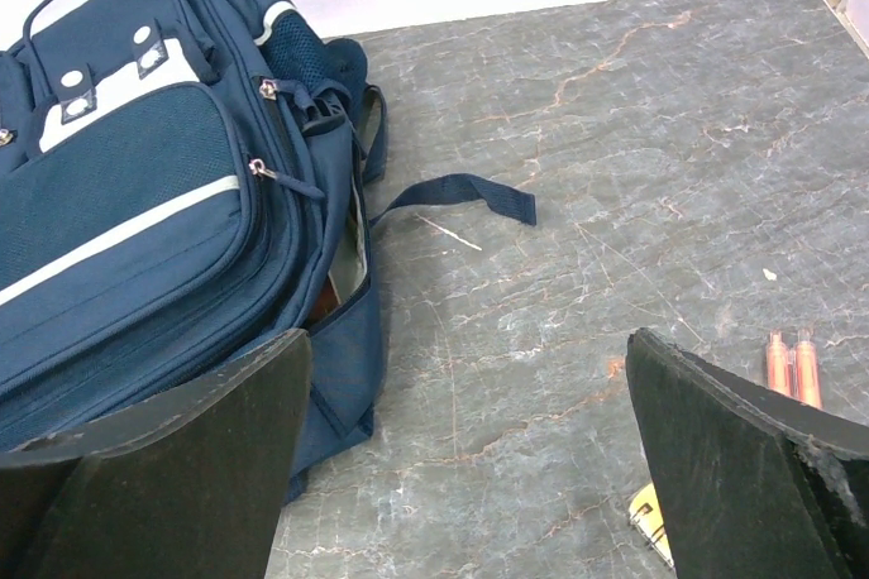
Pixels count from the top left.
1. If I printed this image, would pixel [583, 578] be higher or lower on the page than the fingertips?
lower
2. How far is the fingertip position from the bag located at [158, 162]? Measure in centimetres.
25.5 cm
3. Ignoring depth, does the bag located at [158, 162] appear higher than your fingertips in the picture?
yes
